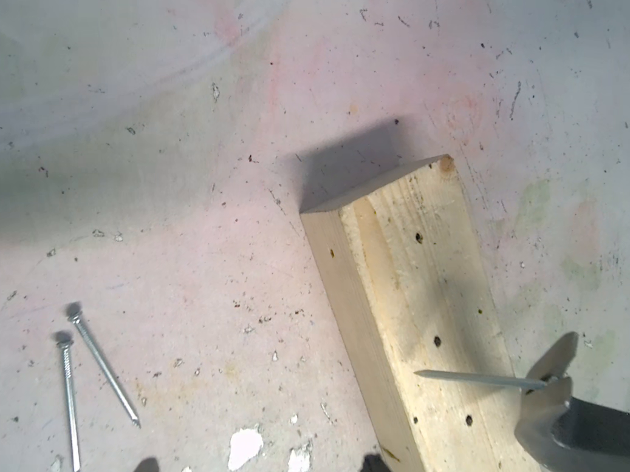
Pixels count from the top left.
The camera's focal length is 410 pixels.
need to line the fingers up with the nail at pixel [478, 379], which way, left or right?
In the photo, the nail at pixel [478, 379] is found to the right of the gripper.
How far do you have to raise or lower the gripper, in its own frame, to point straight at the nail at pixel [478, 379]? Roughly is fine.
In the gripper's own frame, the vertical correction needed to align with the nail at pixel [478, 379] is 75 mm down.
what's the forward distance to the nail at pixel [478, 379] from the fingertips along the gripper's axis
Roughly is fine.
For the fingertips to be even with the nail at pixel [478, 379], the arm must advance 98 mm.
